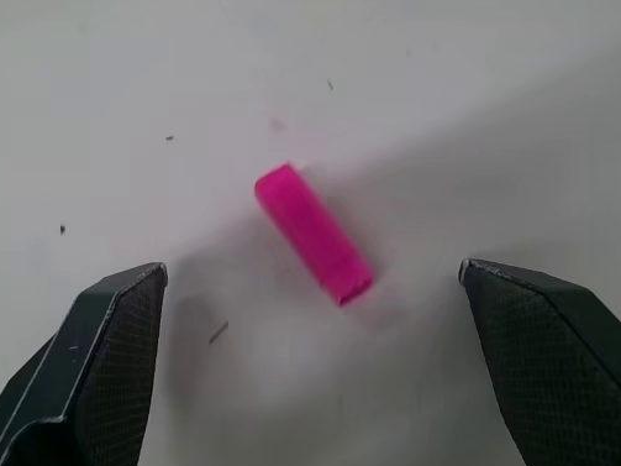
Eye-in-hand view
Operator: From this vantage point, how far off is the pink cap? Report lengths in centimetres. Round it. Return JSON.
Robot: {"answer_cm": 10}
Operator: What gripper opening do I need for the pink cap? Report lengths in centimetres. Round it. Return JSON.
Robot: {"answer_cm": 1}
Operator: How long is the pink cap in reality? Report lengths in centimetres. Round it. Return JSON.
Robot: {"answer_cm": 3}
